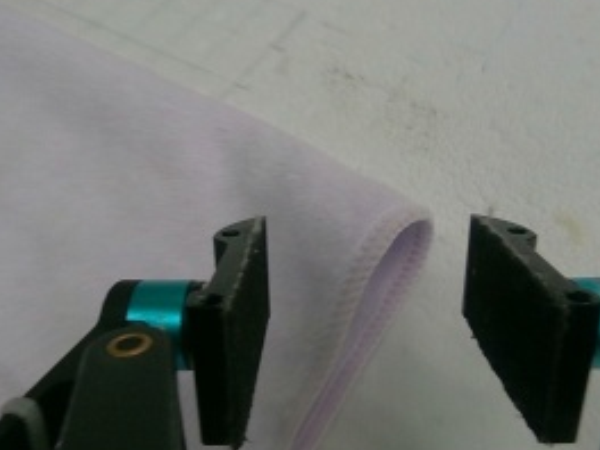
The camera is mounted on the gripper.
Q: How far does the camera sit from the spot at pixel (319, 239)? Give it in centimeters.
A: 12.3 cm
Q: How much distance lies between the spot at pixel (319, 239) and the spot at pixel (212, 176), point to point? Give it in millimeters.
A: 51 mm
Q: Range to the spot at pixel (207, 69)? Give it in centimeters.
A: 19.3 cm
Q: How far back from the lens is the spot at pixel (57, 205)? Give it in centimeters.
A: 16.5 cm
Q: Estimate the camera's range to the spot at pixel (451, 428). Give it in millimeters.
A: 117 mm
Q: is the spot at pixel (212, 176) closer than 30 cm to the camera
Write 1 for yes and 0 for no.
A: 1
